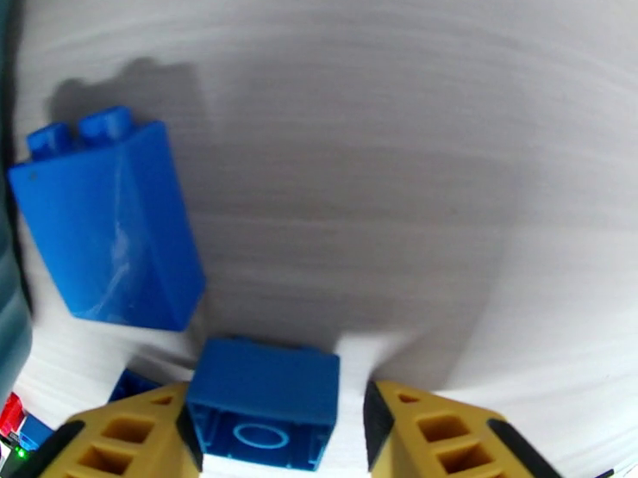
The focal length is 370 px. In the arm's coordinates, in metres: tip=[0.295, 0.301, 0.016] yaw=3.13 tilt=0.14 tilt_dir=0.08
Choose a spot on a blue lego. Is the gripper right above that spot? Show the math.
Blue lego: at (263, 402)
Spot straight below the gripper: (299, 401)
Offset right in the picture ≈ -0.006 m
Offset up in the picture ≈ 0.022 m
Picture right, in the arm's axes = (cos(yaw), sin(yaw)) = (cos(3.13), sin(3.13)) = (-1.000, 0.012)
Picture up, in the arm's axes = (-sin(yaw), cos(yaw)) = (-0.012, -1.000)
Move = offset right · picture right + offset up · picture up = -0.006 · (-1.000, 0.012) + 0.022 · (-0.012, -1.000) = (0.006, -0.022) m
Target = tip + move = (0.295, 0.301) + (0.006, -0.022) = (0.301, 0.279) m
Length of the move = √(0.006² + (-0.022)²) = 0.023 m
Lined up (within 0.02 m)? 0.023 ≥ 0.02, so no
